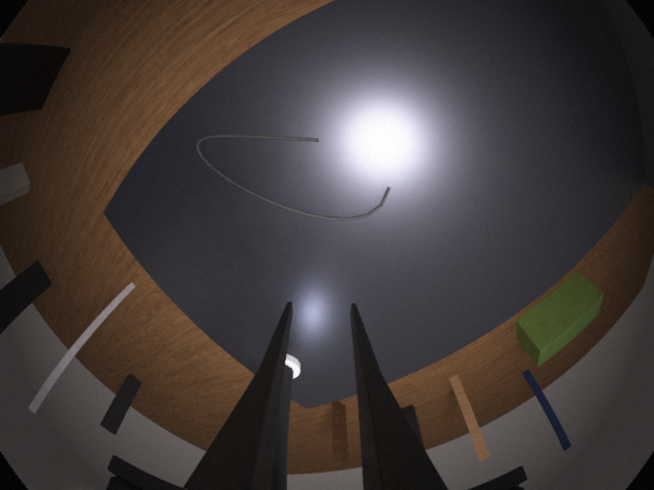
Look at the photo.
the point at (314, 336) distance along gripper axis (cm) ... 27.2
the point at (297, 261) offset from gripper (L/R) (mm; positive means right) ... -47
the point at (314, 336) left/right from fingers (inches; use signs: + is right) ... -1.0
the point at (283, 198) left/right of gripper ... left
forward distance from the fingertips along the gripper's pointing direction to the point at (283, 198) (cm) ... 26.8
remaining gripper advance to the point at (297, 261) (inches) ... 10.6
